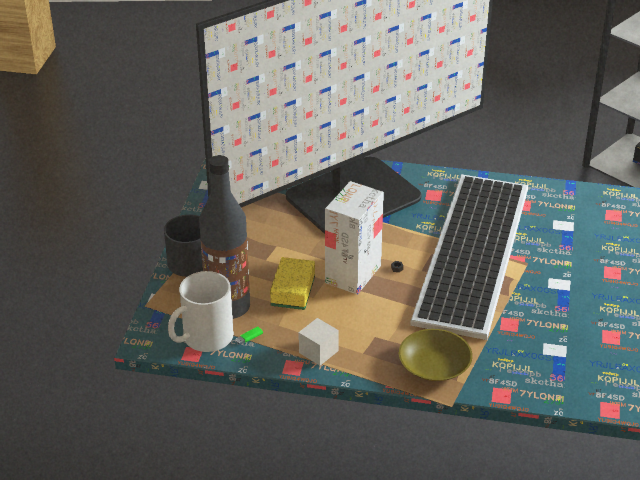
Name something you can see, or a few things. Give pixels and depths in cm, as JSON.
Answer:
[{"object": "mug", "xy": [183, 245], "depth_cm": 218.5}, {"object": "box", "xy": [353, 237], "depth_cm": 211.7}]

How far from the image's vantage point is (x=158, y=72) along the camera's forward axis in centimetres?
410.1

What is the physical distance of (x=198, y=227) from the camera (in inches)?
88.77

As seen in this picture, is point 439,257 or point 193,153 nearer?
point 439,257

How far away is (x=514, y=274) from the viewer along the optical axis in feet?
7.324

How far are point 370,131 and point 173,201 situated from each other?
1331 mm

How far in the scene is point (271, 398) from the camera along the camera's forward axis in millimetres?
2966

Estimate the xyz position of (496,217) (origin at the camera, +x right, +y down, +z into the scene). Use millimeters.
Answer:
(324, -41, 2333)

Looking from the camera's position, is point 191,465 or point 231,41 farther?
point 191,465

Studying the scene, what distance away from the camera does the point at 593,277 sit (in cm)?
222.7

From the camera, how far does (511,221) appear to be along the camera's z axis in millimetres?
2323

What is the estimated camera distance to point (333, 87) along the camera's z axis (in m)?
2.217

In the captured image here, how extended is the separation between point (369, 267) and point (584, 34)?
2.354 metres

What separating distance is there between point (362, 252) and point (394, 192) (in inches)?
11.33

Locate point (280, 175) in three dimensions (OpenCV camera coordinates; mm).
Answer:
(-70, -115, 2255)

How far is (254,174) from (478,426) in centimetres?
99.0

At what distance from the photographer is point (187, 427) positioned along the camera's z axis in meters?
2.895

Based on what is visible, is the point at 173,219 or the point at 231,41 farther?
the point at 173,219
